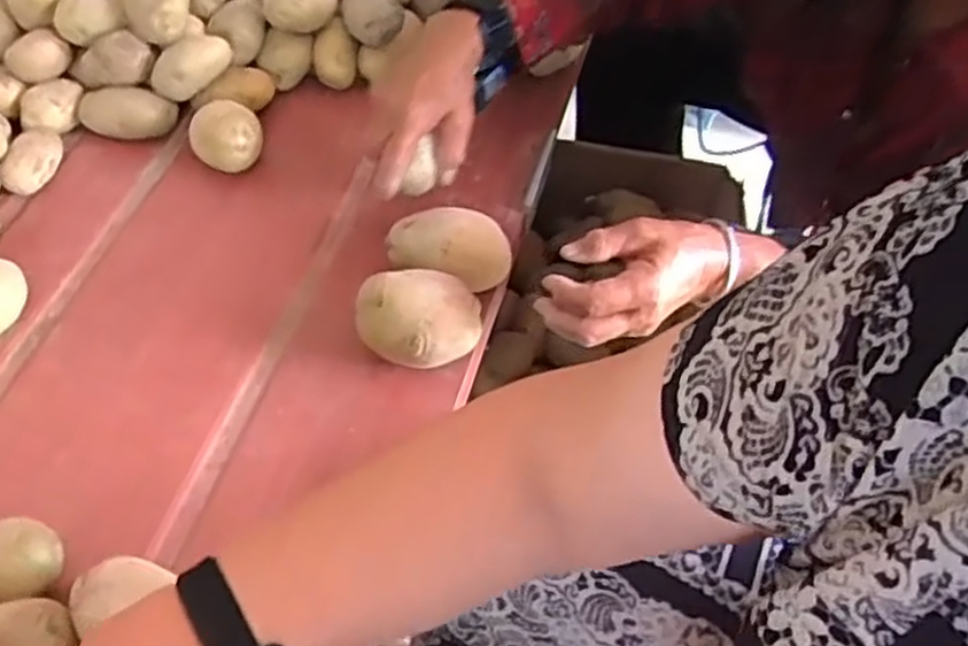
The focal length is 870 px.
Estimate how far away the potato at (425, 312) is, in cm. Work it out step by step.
Edges: (354, 320), (482, 320)
Physical size ≈ 9.5 cm
Size in the image = 482 - 354 = 128 px
Distance = focal length * physical size / size in the image = 870 * 9.5 / 128 = 64.6 cm
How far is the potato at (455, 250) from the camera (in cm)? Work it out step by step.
Edges: (390, 227), (511, 267)
Physical size ≈ 10.1 cm
Size in the image = sqrt((511 - 390)^2 + (267 - 227)^2) = 127 px
Distance = focal length * physical size / size in the image = 870 * 10.1 / 127 = 69.2 cm
